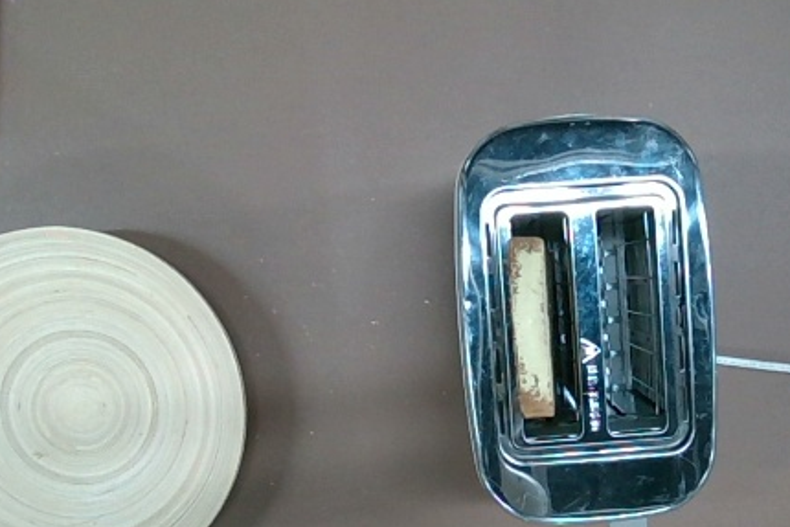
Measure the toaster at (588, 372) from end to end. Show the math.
Physical size ≈ 24.3 cm
Edges: (576, 119), (596, 520)
Size in pixels = sqrt((596 - 576)^2 + (520 - 119)^2) = 401 px
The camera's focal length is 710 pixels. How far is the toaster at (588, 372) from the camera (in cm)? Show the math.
Depth = focal length * physical size / size in pixels = 710 * 24.3 / 401 = 43.0 cm
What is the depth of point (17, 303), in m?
0.577
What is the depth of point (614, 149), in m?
0.421
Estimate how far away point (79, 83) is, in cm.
58.9
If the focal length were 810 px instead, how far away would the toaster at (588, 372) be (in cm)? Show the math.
Depth = focal length * physical size / size in pixels = 810 * 24.3 / 401 = 49.1 cm
